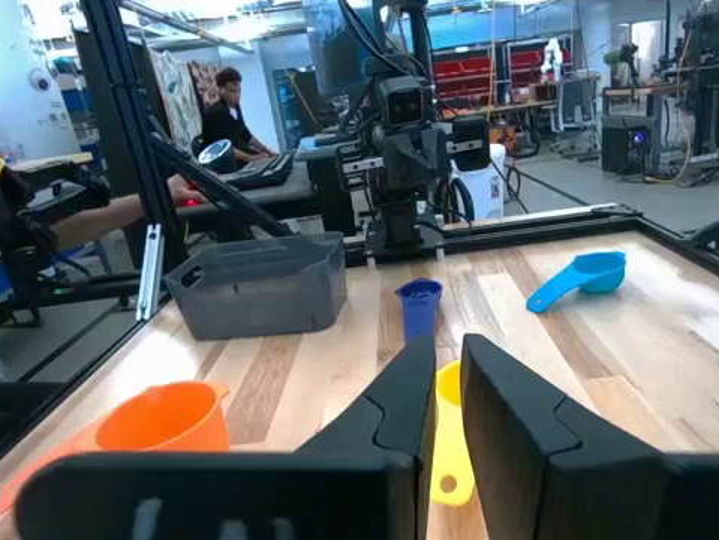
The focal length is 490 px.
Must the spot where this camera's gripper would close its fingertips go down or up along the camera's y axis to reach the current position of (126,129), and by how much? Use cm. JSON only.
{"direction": "up", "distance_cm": 21.9}

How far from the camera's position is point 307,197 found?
119.8cm

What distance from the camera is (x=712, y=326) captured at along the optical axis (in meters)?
0.443

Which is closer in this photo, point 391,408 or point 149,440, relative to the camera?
point 391,408

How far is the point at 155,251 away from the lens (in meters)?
0.761

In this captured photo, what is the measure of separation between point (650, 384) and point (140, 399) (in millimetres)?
405

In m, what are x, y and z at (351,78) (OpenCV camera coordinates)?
(-0.019, -0.513, 1.308)

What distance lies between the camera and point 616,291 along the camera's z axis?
545mm

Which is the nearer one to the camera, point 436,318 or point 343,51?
point 436,318

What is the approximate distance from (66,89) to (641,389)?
15.262ft

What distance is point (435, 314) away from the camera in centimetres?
54.4

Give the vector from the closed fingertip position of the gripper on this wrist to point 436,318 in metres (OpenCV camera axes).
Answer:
(0.071, 0.038, 0.455)

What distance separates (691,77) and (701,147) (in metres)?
0.649

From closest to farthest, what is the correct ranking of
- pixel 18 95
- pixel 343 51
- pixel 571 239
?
pixel 571 239 < pixel 343 51 < pixel 18 95

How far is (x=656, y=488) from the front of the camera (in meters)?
0.037

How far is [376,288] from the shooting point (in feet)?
2.221

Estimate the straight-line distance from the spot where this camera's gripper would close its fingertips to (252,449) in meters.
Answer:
0.328

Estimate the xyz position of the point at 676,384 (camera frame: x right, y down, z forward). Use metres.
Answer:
(0.261, 0.095, 0.372)

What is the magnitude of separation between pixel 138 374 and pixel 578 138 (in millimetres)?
5671

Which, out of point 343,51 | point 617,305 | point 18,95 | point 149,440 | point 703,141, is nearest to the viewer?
point 149,440

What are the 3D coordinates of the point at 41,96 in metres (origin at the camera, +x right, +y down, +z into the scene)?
(-2.308, -1.261, 3.734)

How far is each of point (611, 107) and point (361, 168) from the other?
525.8 cm

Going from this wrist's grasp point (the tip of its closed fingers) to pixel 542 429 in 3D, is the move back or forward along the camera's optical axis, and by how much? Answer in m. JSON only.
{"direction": "back", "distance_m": 0.045}

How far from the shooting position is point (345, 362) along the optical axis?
49.9cm

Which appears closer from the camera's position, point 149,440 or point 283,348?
point 149,440

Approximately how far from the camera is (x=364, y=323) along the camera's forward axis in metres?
0.580

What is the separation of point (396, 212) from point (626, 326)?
39.1 cm
